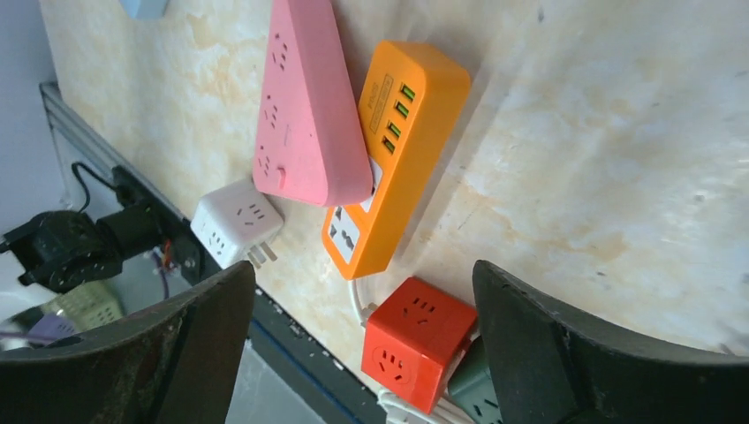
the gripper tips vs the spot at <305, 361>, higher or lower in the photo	higher
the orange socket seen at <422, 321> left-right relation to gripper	right
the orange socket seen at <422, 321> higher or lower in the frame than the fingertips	lower
